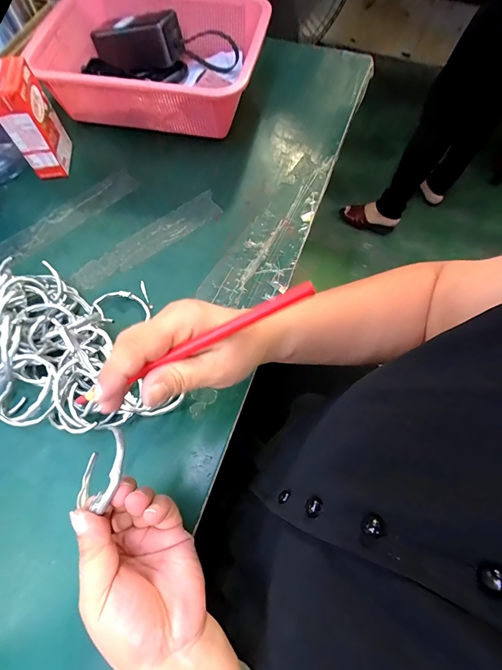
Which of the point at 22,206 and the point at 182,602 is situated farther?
the point at 22,206

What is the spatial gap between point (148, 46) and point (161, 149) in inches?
5.46

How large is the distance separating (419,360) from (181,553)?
0.670 ft

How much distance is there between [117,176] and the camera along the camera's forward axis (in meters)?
0.444

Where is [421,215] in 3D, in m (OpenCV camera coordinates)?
(0.684, -0.475, 1.364)

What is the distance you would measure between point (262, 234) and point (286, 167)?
11.3 centimetres

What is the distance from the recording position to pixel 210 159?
0.455m

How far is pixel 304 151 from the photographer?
0.458 meters

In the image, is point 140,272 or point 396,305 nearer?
point 396,305

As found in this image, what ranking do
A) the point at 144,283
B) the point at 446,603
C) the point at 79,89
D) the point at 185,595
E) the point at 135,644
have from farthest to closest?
1. the point at 79,89
2. the point at 144,283
3. the point at 185,595
4. the point at 135,644
5. the point at 446,603

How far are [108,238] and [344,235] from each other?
3.504 ft

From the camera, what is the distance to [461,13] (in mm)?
1305

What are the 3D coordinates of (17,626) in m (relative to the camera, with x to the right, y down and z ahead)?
(-0.196, 0.245, 0.252)

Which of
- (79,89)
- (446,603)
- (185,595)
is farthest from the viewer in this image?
(79,89)

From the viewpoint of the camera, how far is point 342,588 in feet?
0.537

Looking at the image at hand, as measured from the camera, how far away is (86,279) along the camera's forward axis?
38.3 centimetres

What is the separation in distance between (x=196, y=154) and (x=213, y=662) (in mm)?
526

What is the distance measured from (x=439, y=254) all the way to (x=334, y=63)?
1.065m

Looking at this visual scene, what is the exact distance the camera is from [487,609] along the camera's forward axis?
126mm

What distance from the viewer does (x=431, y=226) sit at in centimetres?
137.3

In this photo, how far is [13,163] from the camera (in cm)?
45.2

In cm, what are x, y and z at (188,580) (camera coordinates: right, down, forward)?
(-4.1, 15.8, 19.9)

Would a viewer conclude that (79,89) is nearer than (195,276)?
No
